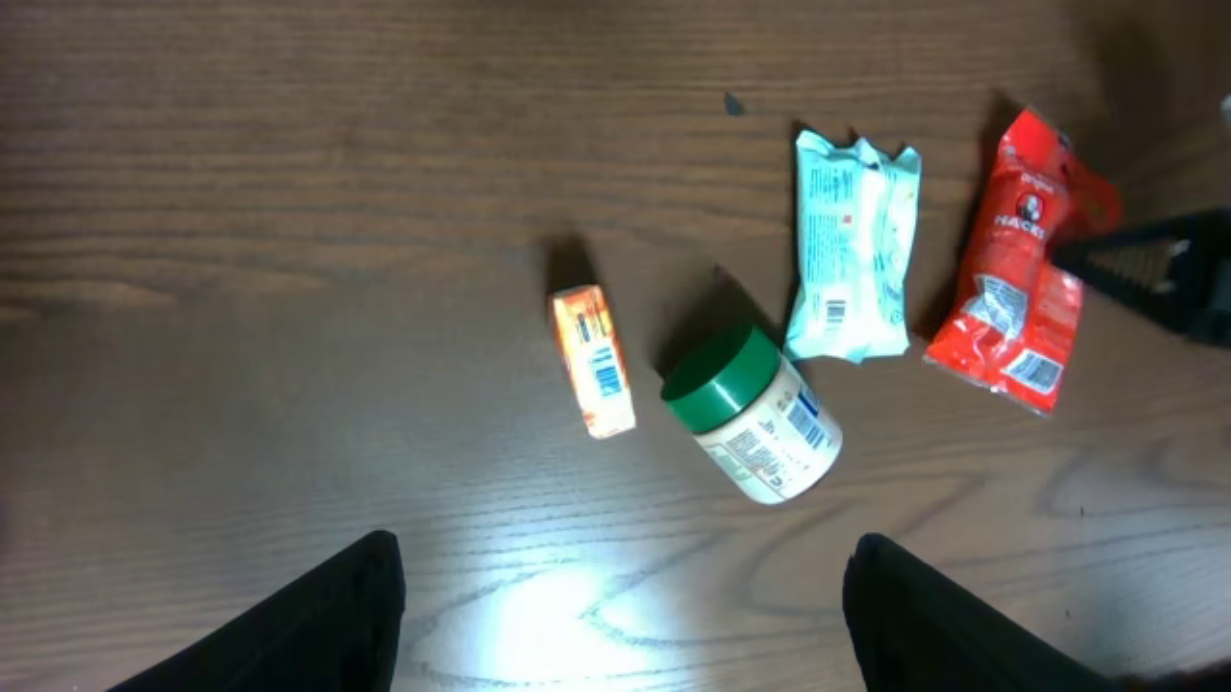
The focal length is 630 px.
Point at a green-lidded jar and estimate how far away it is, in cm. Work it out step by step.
Location: (737, 395)
Edges: (698, 349), (811, 482)
Span in pixels = sqrt((811 - 698)^2 + (482 - 349)^2) = 175 px
True span: about 9.2 cm
Depth = focal length * true span / span in pixels = 630 * 9.2 / 175 = 33.1 cm
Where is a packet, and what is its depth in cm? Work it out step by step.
Location: (1003, 345)
Edges: (987, 388), (1070, 150)
Span in pixels = sqrt((1070 - 987)^2 + (388 - 150)^2) = 252 px
True span: about 16.4 cm
Depth = focal length * true span / span in pixels = 630 * 16.4 / 252 = 41.0 cm
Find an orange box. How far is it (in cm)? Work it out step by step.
Location: (587, 339)
Edges: (570, 288), (619, 434)
Span in pixels = sqrt((619 - 570)^2 + (434 - 288)^2) = 154 px
True span: about 7.7 cm
Depth = focal length * true span / span in pixels = 630 * 7.7 / 154 = 31.5 cm
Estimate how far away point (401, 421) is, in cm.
34.3
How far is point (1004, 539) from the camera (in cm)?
44.0
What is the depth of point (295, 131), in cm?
31.7
